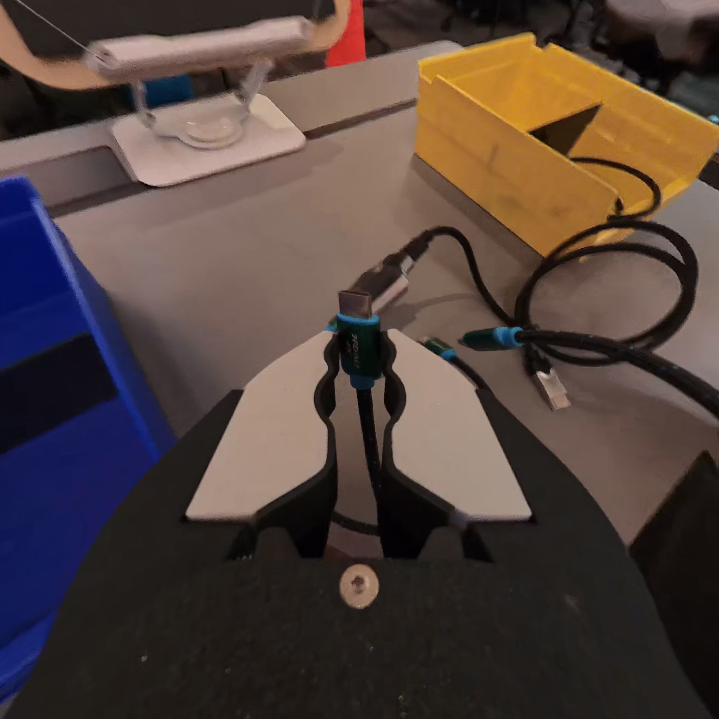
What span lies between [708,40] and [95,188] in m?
0.558

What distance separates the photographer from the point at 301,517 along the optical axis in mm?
69

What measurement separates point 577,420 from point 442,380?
0.260 metres

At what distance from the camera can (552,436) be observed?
279mm

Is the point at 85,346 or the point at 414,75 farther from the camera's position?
the point at 414,75

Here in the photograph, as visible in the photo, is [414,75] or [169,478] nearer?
[169,478]

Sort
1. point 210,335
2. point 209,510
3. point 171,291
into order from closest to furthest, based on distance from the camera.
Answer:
point 209,510
point 210,335
point 171,291

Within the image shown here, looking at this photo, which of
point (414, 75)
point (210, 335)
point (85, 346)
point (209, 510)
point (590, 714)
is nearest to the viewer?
point (590, 714)

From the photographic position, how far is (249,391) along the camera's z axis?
0.307 ft

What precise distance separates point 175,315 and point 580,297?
16.71 inches

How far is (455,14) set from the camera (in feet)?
8.480

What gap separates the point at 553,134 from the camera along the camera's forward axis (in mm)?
405

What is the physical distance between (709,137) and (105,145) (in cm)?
72.9

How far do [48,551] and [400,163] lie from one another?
1.765ft

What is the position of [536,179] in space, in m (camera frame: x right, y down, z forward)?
(0.186, -0.187, 0.339)

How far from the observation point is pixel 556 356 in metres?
0.287

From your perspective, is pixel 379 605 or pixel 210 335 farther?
pixel 210 335

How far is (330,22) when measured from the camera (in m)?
0.363

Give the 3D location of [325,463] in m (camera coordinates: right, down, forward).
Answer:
(-0.007, 0.023, 0.072)

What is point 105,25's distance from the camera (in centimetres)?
27.6

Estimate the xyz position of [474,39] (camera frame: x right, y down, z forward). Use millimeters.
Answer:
(851, -2338, 2378)

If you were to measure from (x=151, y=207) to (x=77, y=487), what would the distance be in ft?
1.020

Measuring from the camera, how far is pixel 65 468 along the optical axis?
244 millimetres
